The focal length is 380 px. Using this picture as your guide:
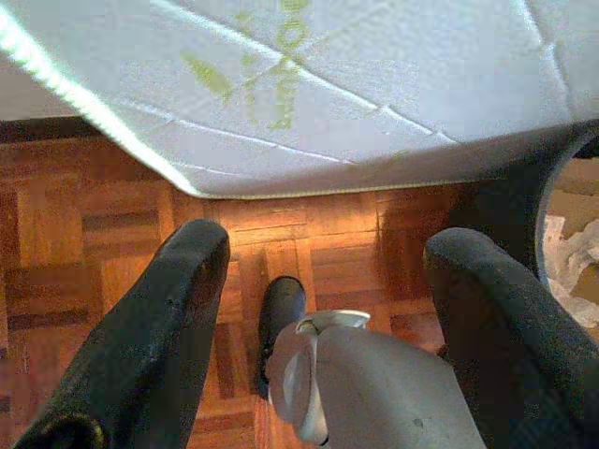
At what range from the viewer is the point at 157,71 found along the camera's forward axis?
17.5cm

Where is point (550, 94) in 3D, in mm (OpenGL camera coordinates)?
(164, 86, -250)

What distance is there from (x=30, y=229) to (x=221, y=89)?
605 millimetres

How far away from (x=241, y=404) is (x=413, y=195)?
0.457 m

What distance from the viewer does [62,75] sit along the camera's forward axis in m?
0.171

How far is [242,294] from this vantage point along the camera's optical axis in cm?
64.2

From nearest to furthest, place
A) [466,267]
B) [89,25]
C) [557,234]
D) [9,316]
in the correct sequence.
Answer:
[466,267], [89,25], [557,234], [9,316]

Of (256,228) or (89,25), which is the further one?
(256,228)

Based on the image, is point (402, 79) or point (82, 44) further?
point (402, 79)

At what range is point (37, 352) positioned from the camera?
0.620 m

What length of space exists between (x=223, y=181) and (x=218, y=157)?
117 mm

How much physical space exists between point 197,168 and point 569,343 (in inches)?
13.89

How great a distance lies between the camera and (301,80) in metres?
0.195

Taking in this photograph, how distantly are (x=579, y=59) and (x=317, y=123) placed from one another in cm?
15.1

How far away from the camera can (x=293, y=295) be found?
626mm

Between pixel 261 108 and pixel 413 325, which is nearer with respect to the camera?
pixel 261 108

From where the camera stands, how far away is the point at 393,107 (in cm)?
24.5

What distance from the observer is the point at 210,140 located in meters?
0.280

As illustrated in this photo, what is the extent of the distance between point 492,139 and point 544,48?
180mm

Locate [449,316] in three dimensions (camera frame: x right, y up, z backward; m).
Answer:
(0.035, -0.022, -0.090)

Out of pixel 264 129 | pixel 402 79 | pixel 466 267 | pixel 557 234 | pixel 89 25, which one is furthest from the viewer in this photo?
pixel 557 234

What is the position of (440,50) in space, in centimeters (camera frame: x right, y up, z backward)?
(6.4, 8.2, -17.7)

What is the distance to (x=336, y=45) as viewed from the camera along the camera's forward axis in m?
0.166
